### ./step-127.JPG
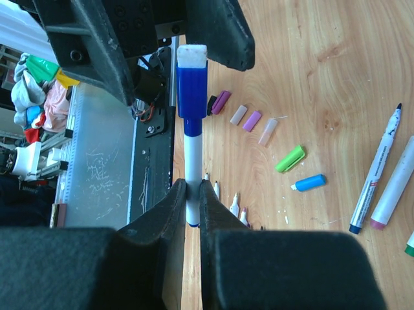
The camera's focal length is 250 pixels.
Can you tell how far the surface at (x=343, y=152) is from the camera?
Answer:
About 27.4 cm from the camera.
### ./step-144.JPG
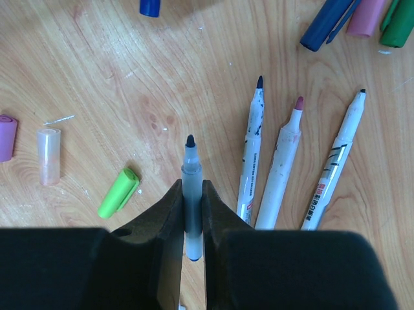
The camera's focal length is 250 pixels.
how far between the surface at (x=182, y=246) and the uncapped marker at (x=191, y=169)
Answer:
Roughly 3.9 cm.
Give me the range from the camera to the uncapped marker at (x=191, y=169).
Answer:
10.5 cm from the camera.
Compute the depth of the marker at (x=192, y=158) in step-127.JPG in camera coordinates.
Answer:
12.6 cm, roughly.
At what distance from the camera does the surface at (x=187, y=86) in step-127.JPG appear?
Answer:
Around 10.1 cm.
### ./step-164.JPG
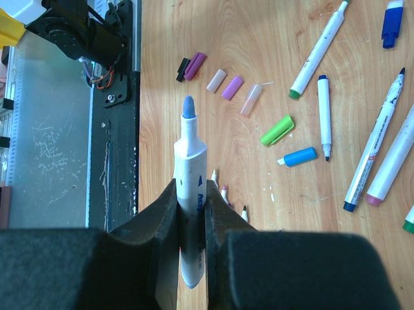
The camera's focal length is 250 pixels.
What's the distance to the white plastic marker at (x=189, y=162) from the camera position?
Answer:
I'd say 9.3 cm.
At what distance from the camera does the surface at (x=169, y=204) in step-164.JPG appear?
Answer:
The surface at (x=169, y=204) in step-164.JPG sits about 10.2 cm away.
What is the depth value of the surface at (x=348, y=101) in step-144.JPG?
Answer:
That's 15.0 cm.
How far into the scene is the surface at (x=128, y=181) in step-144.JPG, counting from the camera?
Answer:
16.6 cm, roughly.
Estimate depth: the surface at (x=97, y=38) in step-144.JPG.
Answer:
It's roughly 14.3 cm from the lens.
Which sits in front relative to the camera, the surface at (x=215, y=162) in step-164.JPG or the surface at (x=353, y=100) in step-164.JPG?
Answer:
The closer one is the surface at (x=353, y=100) in step-164.JPG.
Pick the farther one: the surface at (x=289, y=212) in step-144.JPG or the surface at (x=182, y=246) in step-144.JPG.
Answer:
The surface at (x=289, y=212) in step-144.JPG sits farther back.
